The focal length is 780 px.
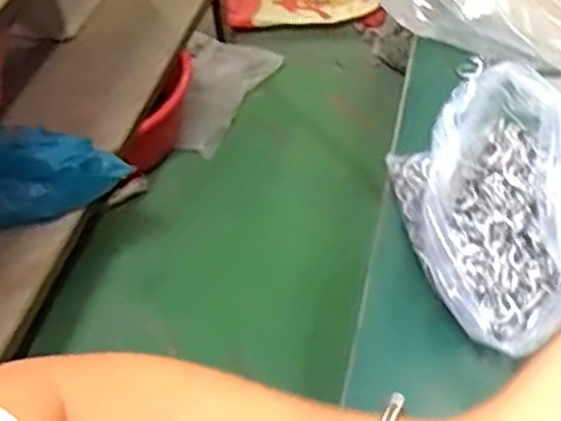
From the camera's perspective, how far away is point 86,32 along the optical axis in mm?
1591

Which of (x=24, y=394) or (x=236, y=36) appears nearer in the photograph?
(x=24, y=394)

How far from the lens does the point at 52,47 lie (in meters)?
1.545

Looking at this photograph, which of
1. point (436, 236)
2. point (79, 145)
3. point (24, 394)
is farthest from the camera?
point (79, 145)

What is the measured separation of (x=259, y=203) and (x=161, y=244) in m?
0.216

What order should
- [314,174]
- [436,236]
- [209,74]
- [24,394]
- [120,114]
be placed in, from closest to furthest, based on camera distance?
[24,394] < [436,236] < [120,114] < [314,174] < [209,74]

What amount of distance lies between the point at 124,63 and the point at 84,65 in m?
0.075

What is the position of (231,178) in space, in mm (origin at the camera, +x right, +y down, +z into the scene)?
(-102, -66, 1647)

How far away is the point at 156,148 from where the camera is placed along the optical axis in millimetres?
1653

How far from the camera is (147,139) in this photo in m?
1.648

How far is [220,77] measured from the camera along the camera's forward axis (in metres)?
1.787

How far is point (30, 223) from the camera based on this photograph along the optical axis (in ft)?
4.179

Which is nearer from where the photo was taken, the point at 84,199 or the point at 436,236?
the point at 436,236

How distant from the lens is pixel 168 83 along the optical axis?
1509 mm

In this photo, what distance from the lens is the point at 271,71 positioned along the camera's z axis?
1.810 meters

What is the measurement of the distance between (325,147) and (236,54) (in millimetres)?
353

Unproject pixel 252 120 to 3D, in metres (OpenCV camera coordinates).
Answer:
(-0.060, -0.196, 1.726)

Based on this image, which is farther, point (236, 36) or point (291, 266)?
point (236, 36)

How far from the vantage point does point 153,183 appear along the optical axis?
1620 mm

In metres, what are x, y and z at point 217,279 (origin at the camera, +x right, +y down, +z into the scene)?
(-0.121, 0.133, 1.508)

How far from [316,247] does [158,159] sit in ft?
1.289

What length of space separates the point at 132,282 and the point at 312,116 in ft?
1.772

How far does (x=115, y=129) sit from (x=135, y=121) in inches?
1.74
